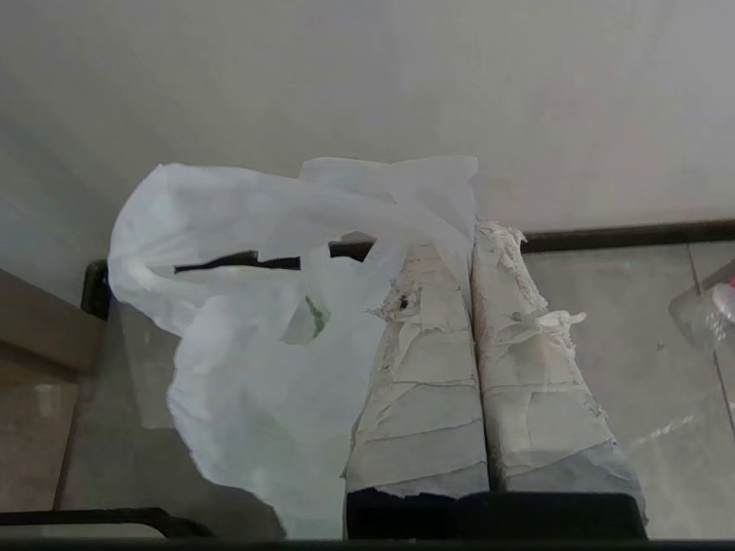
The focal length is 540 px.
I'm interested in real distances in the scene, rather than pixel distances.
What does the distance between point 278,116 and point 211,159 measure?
102 mm

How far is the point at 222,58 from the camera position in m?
0.430

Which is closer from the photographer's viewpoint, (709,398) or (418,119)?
(418,119)

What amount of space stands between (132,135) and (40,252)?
0.892 feet

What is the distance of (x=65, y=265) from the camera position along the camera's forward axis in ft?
2.409

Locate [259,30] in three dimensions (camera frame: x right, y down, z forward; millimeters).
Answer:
(-79, -180, 402)

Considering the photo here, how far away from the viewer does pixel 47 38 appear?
16.31 inches

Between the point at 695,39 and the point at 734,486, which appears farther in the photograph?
the point at 734,486

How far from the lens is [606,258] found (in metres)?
0.710

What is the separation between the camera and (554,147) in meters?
0.527

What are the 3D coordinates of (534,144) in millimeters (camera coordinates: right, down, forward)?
(166, -130, 522)

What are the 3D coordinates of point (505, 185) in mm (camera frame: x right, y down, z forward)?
(155, -101, 595)

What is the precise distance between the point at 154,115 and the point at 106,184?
0.146 meters

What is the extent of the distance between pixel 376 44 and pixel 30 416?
0.652 meters

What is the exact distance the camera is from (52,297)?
0.685m

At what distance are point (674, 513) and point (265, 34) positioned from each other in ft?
2.113

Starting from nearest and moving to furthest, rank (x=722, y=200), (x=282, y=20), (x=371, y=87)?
(x=282, y=20) < (x=371, y=87) < (x=722, y=200)

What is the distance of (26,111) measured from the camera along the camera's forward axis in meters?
0.492

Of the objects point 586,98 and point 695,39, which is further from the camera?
point 586,98

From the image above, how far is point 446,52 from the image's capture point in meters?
0.416

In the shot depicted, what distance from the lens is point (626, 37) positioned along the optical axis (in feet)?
1.296

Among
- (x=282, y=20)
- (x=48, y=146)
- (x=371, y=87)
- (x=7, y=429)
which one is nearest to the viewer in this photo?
(x=282, y=20)

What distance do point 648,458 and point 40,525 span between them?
2.015ft
